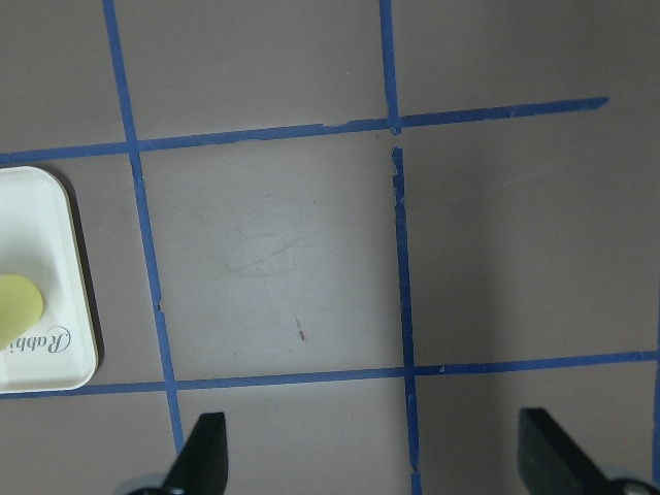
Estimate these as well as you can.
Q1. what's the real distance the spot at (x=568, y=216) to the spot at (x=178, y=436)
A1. about 442 mm

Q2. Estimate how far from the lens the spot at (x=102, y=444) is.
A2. about 504 mm

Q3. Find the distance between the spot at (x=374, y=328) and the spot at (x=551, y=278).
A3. about 172 mm

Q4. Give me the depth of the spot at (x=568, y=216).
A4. about 435 mm

